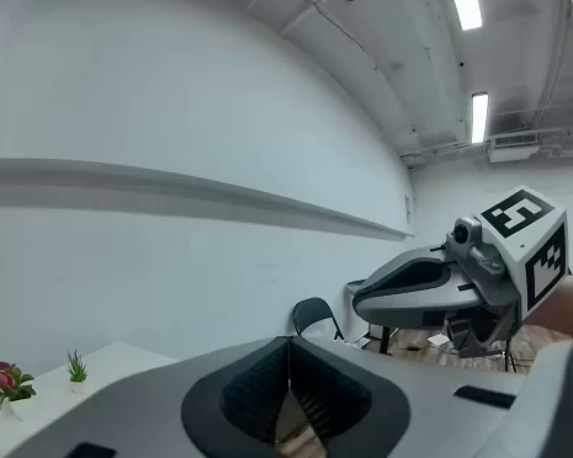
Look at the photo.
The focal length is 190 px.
The distance from the camera to the spot at pixel (311, 321) is 1.21 m.
Measured from the camera, the spot at pixel (429, 314) is 0.12 m away.
Between the spot at pixel (355, 136) and the spot at pixel (229, 264), the distance is 1.95 m.
In terms of distance to the camera, between the spot at pixel (337, 244) and the spot at pixel (355, 136) the larger belongs to the spot at pixel (355, 136).
Between the spot at pixel (440, 139) and the spot at pixel (356, 227), the greater distance from the camera belongs to the spot at pixel (440, 139).
